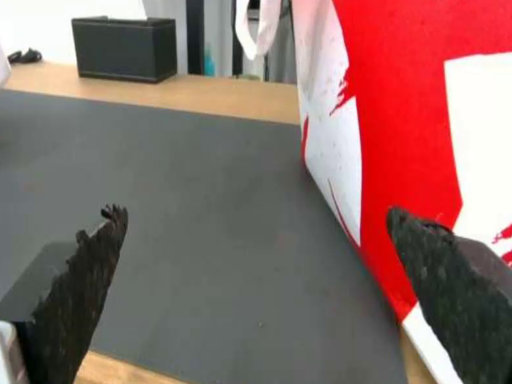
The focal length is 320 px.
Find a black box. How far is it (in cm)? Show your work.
Position in the image: (115, 49)
Edge pixels: (75, 48), (176, 51)
Apparent span = √((176 − 75)² + (51 − 48)²) = 101 px
Real span ≈ 22.8 cm
Depth = focal length × real span / apparent span = 320 × 22.8 / 101 = 72.2 cm
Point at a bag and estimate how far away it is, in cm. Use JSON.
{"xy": [421, 77], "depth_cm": 14.5}
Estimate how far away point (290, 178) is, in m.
0.385
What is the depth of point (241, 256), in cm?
27.7
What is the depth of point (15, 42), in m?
0.911
